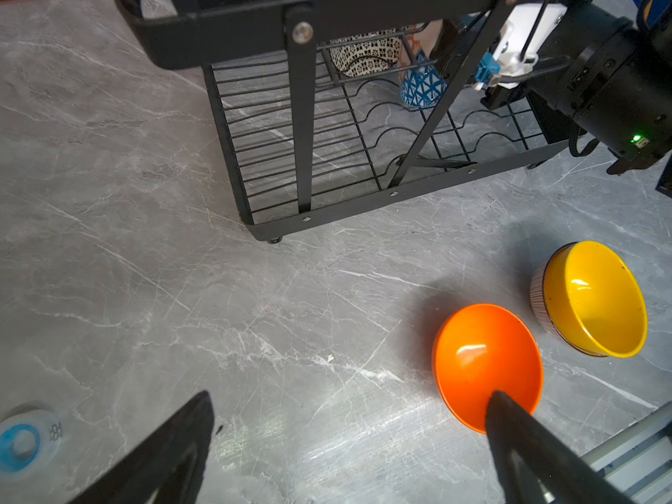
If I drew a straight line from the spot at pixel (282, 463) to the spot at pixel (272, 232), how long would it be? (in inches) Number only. 8.4
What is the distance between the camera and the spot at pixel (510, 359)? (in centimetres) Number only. 29.1
